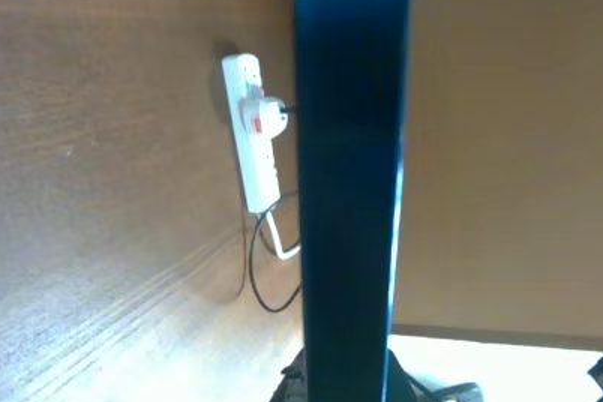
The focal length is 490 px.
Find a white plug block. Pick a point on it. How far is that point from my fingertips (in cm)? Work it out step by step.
Where the fingertips would meet: at (351, 374), depth ~ 9.5 cm
White plug block: at (257, 116), depth ~ 60.3 cm
Forward = object depth - fingertip depth = 60.3 - 9.5 = 50.8 cm
Right of the fingertips ~ -12.2 cm
Down from the fingertips ~ -14.0 cm
Straight-line distance = sqrt(forward**2 + right**2 + down**2) = sqrt(50.8**2 + (-12.2)**2 + (-14.0)**2) = 54.1 cm
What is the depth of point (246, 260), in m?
0.65
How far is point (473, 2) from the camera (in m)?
0.86
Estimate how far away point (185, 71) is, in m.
0.54
